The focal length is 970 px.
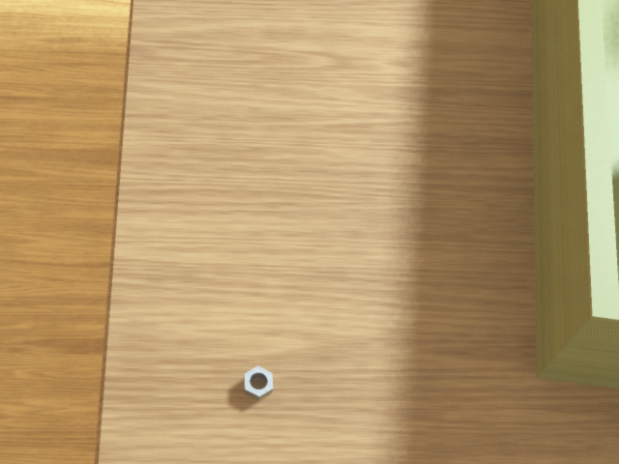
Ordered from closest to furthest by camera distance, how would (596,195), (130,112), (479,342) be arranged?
(596,195) < (479,342) < (130,112)

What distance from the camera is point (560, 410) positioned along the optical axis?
1.518ft

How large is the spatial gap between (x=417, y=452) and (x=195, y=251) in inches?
5.68

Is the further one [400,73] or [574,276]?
[400,73]

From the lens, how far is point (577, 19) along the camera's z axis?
1.586 ft

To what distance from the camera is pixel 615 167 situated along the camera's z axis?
530 mm

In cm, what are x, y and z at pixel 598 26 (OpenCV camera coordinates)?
(14.3, -10.1, 48.1)

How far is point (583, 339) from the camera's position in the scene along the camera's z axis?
1.396ft

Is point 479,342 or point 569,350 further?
point 479,342

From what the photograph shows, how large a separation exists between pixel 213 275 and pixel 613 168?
0.742ft

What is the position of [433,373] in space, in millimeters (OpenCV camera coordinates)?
(59, 68, 465)

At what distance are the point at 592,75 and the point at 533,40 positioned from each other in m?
0.108

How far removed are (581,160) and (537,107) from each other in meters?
0.098

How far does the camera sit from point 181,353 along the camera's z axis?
1.497 ft

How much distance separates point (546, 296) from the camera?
18.54 inches

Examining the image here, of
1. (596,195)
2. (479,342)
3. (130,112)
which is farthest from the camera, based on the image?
(130,112)

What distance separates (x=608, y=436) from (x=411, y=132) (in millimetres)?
187

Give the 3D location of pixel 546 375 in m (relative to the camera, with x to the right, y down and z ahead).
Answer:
(0.114, 0.069, 0.466)

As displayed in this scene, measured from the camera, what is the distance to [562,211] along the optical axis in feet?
1.526

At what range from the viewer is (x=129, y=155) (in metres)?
0.505

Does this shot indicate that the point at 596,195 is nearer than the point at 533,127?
Yes

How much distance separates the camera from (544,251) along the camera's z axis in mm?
486

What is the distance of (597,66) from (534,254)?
0.328 ft
